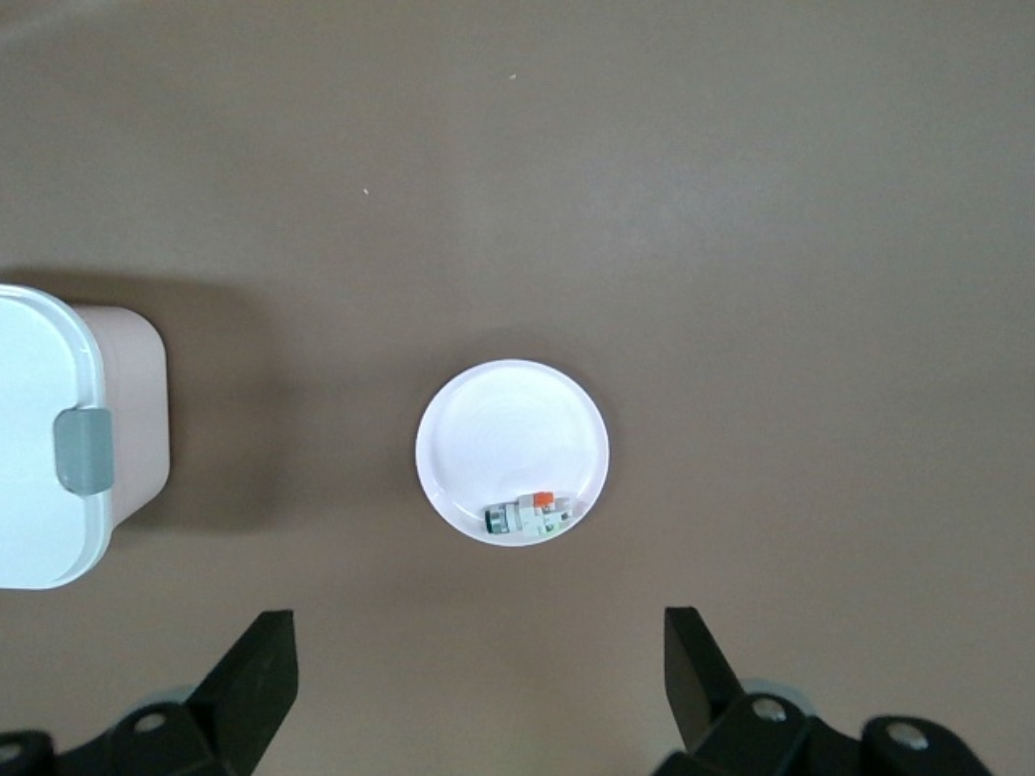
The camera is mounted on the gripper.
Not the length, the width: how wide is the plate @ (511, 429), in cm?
18.5 centimetres.
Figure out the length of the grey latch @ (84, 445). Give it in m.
0.065 metres.
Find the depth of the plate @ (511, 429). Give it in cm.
61.1 centimetres.
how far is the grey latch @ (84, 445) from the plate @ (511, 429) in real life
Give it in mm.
349 millimetres.
